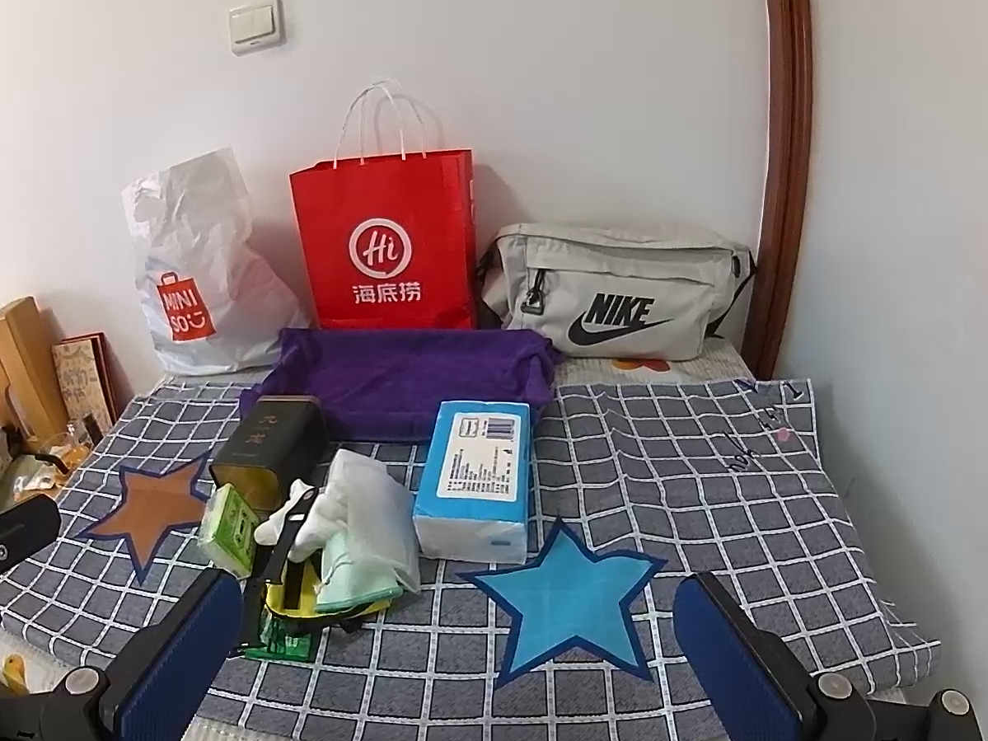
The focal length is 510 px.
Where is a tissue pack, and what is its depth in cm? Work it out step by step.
Position in the image: (473, 500)
Edge pixels: (421, 479), (528, 484)
Size in pixels = sqrt((528 - 421)**2 + (484 - 479)**2) = 107 px
True size ~ 8.9 cm
Distance = focal length * true size / size in pixels = 510 * 8.9 / 107 = 42.4 cm
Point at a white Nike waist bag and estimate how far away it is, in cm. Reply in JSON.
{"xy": [601, 292], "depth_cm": 63.5}
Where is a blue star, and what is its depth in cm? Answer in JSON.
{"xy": [573, 597], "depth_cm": 37.7}
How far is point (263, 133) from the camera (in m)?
0.66
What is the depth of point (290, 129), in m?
0.65
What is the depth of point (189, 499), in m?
0.49
